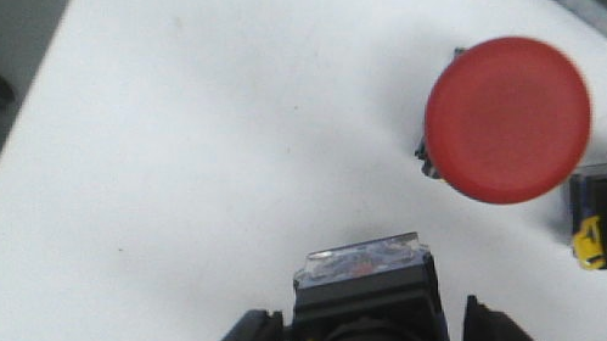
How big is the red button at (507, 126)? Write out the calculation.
Real span ≈ 3.8 cm
Edge pixels: (507, 38), (507, 202)
Apparent span = 202 - 38 = 164 px
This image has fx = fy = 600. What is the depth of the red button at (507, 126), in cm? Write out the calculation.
Depth = focal length · real span / apparent span = 600 · 3.8 / 164 = 13.9 cm
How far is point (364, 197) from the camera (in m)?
0.218
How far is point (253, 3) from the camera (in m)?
0.206
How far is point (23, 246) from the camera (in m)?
0.226
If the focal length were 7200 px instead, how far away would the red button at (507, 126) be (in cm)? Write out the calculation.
Depth = focal length · real span / apparent span = 7200 · 3.8 / 164 = 166.8 cm
